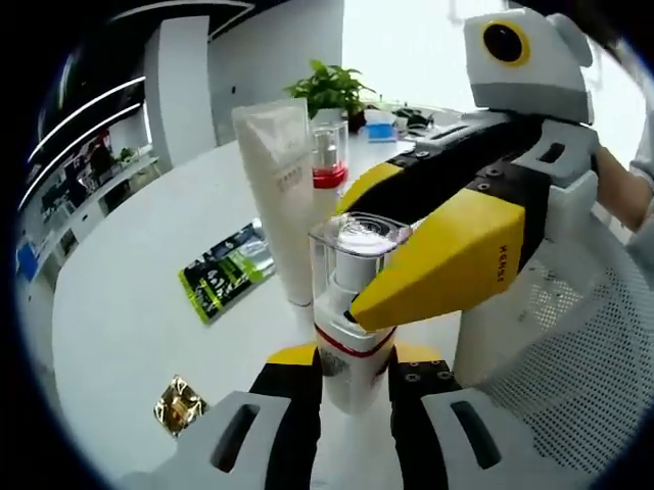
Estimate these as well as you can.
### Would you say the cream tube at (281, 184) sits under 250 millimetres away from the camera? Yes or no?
yes

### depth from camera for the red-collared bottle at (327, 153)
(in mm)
147

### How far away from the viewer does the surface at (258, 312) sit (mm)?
207

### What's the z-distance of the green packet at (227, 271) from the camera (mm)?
246

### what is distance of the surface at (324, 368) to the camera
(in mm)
93

